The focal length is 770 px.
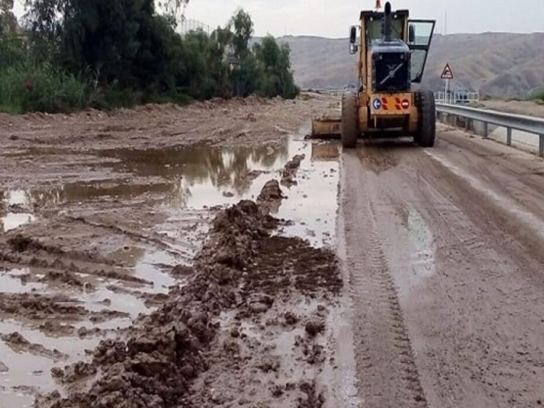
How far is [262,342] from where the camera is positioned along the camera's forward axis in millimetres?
5065

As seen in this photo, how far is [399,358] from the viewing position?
4.69 meters

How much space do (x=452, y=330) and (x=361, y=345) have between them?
71 cm

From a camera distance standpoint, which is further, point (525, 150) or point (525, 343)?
point (525, 150)

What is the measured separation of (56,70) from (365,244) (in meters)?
30.4

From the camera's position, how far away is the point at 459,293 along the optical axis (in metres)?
6.02

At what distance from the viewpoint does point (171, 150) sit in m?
18.0

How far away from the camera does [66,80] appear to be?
108 feet

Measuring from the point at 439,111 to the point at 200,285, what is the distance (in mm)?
27042

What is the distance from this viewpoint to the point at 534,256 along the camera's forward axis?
7.10 m

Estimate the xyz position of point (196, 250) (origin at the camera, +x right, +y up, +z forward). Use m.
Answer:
(-0.74, -0.46, 7.55)

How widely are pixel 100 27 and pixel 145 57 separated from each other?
5027 mm

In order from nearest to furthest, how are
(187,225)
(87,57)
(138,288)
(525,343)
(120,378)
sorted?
(120,378), (525,343), (138,288), (187,225), (87,57)

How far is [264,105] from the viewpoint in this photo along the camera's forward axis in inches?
2068

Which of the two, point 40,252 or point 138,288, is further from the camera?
point 40,252

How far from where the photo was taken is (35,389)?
436 centimetres

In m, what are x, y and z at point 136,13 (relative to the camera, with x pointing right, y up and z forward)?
(-6.94, 9.80, 39.54)

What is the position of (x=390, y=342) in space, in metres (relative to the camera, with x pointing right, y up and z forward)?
(0.77, -0.90, 4.96)

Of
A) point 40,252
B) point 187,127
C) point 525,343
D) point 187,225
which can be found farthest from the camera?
point 187,127

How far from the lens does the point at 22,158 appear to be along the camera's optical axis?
15365mm

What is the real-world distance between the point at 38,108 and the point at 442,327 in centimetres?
2699

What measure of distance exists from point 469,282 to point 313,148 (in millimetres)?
12552

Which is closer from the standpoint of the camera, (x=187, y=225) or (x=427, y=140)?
(x=187, y=225)
